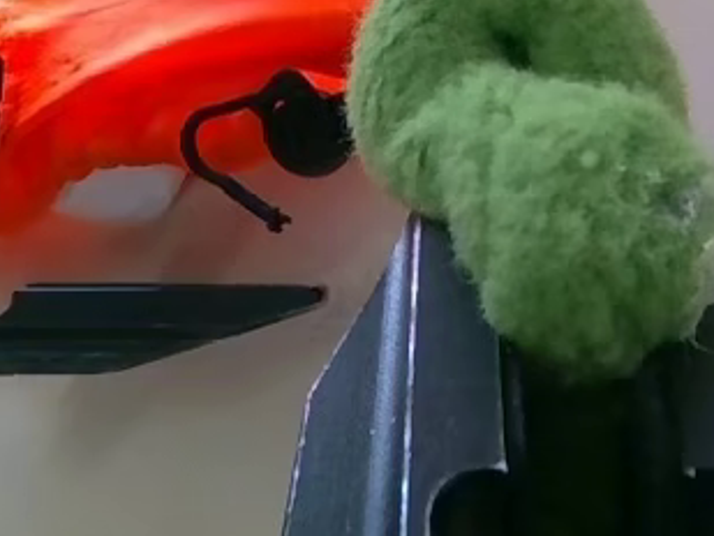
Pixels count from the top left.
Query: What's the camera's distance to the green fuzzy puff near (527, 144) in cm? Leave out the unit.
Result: 6.6
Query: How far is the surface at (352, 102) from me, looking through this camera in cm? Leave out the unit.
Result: 8.6
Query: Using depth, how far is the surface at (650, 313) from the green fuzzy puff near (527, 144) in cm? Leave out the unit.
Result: 1.5
